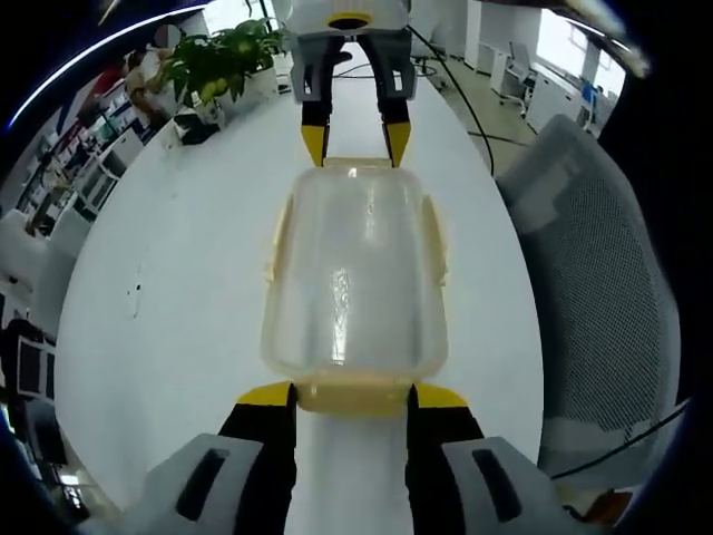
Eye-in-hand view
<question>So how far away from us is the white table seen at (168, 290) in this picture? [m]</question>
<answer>Estimated at 0.270 m.</answer>
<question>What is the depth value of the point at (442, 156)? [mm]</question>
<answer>335 mm.</answer>
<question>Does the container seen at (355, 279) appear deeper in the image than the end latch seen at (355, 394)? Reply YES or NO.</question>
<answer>YES</answer>
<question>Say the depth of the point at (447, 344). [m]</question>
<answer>Looks like 0.210 m.</answer>
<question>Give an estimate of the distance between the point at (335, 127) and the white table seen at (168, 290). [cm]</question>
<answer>~41.2 cm</answer>
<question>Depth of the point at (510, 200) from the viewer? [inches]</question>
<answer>The camera is 11.8 in from the point at (510, 200).</answer>
